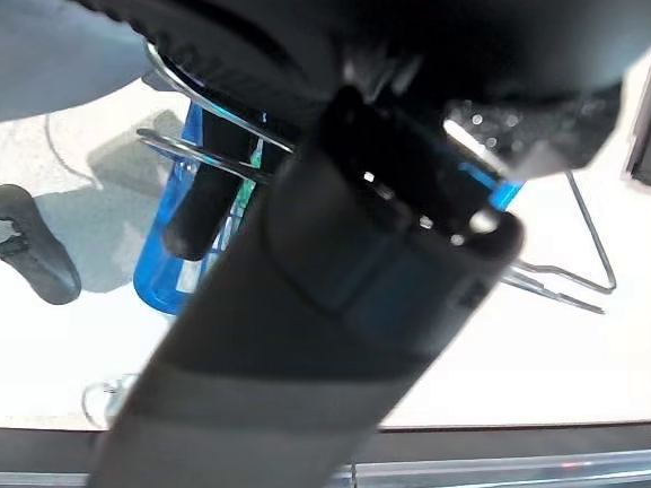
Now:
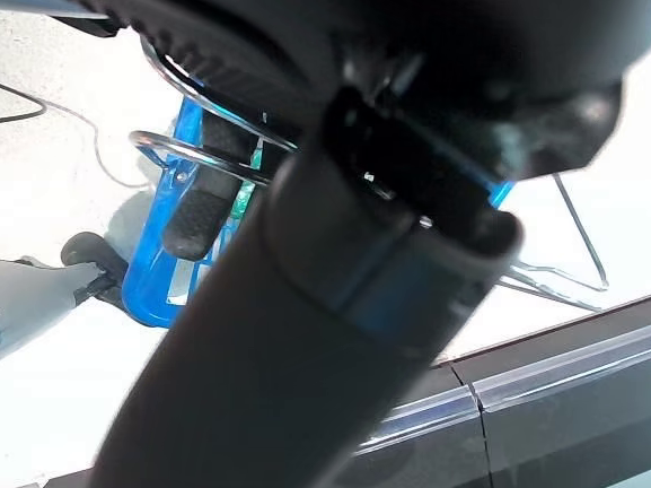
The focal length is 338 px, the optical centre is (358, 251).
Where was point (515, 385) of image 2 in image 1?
[395, 479]
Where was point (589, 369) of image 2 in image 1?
[468, 484]
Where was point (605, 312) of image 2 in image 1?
[501, 428]
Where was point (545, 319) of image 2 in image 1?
[447, 418]
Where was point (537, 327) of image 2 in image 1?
[438, 423]
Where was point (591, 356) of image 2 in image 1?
[474, 471]
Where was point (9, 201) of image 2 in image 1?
out of view
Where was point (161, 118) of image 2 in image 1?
[146, 108]
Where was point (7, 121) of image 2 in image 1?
out of view
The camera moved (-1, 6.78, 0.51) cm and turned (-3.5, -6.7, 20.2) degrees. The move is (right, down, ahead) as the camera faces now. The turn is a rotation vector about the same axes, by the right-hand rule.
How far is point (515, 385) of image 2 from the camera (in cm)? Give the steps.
In image 1: (395, 479)
Lens distortion: small
Without the rotation = (395, 479) rotated by (3.5, 6.7, -20.2) degrees = (506, 424)
Disparity in y = 424 - 385 = 39 px
Pixels from centre = 424 - 251 = 173 px
Depth = (focal length × move down - pixels from centre × move ahead) / disparity = (338 × 6.78 - 173 × 0.51) / 39 = (2291.64 - 88.23) / 39 = 2203.41 / 39 = 56.5 cm
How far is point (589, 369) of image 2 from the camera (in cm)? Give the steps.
In image 1: (468, 484)
Lens distortion: small
Without the rotation = (468, 484) rotated by (3.5, 6.7, -20.2) degrees = (581, 408)
Disparity in y = 408 - 369 = 39 px
Pixels from centre = 408 - 251 = 157 px
Depth = (focal length × move down - pixels from centre × move ahead) / disparity = (338 × 6.78 - 157 × 0.51) / 39 = (2291.64 - 80.07) / 39 = 2211.57 / 39 = 56.7 cm
